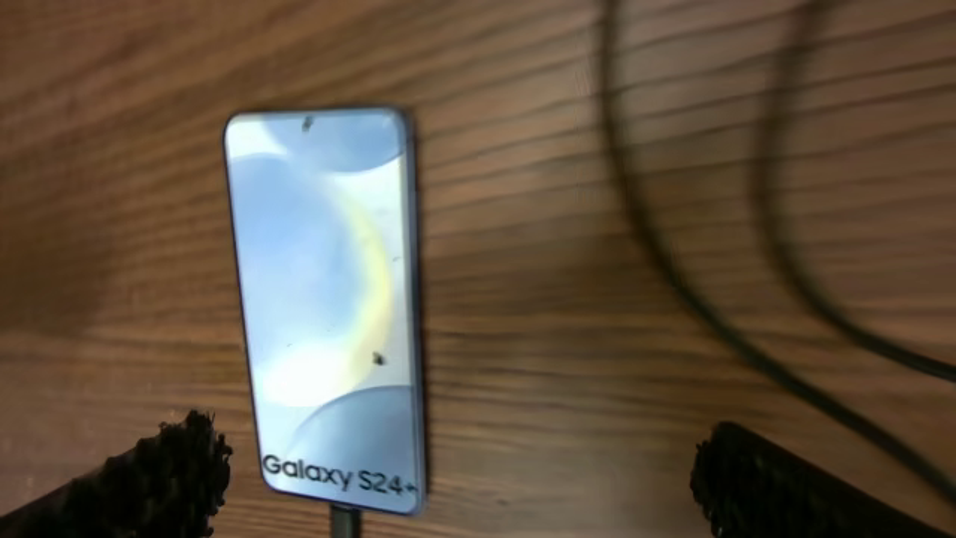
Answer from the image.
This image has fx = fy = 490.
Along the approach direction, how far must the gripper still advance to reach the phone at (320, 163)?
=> Along the tool axis, the phone at (320, 163) sits beyond the tool tip by 10cm.
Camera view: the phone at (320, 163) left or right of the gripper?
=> Relative to my fingers, the phone at (320, 163) is on my left.
